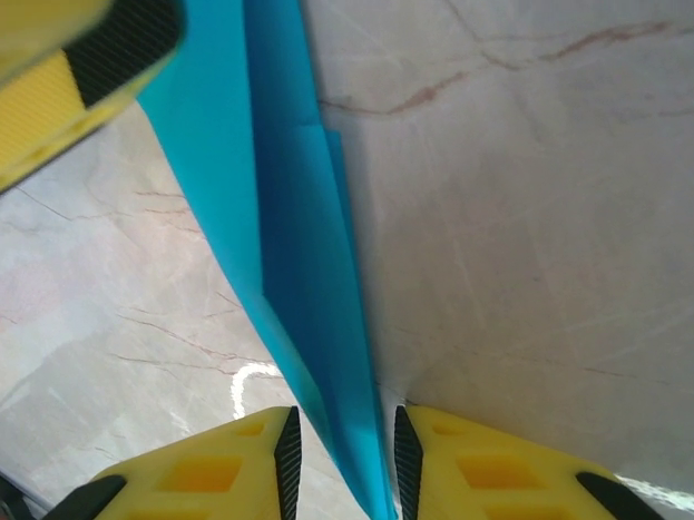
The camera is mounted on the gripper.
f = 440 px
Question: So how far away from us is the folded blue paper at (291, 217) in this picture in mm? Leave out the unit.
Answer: 80

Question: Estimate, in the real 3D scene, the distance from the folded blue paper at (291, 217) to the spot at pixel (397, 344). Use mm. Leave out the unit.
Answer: 32

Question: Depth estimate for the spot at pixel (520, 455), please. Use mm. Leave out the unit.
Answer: 67

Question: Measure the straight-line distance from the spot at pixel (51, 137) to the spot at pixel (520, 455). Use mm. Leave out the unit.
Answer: 97

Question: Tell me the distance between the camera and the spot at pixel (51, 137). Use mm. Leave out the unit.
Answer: 78

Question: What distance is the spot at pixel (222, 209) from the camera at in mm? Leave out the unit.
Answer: 85

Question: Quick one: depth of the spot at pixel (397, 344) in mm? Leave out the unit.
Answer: 87

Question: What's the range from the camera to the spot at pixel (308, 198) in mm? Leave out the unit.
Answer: 77

